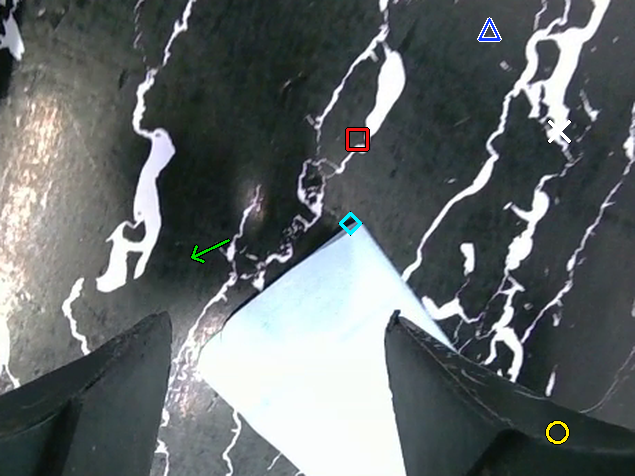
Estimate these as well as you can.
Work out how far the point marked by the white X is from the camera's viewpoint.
7.3 inches
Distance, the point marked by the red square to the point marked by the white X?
2.8 inches
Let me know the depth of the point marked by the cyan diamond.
6.9 inches
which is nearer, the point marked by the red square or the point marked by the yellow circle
the point marked by the yellow circle
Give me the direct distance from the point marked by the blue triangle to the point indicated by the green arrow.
4.6 inches
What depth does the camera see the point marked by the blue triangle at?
6.7 inches
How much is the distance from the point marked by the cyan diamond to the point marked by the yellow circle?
4.3 inches
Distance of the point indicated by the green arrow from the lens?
6.5 inches
